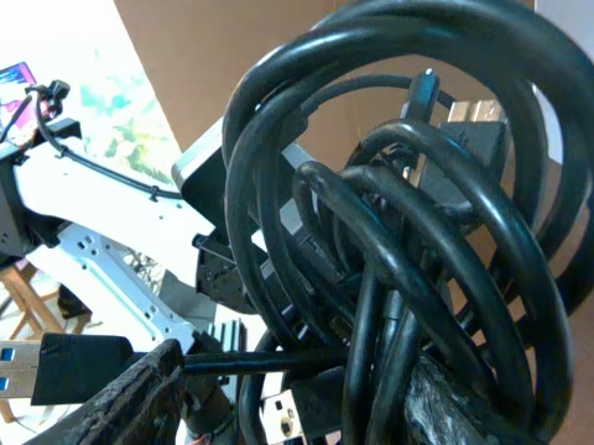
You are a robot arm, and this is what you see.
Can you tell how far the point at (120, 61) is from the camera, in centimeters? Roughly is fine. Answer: 216
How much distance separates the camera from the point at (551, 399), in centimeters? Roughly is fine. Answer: 8
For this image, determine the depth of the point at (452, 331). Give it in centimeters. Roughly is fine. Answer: 8
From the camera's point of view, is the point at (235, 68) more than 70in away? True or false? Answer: false
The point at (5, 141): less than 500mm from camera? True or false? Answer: true
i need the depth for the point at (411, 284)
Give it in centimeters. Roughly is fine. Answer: 8
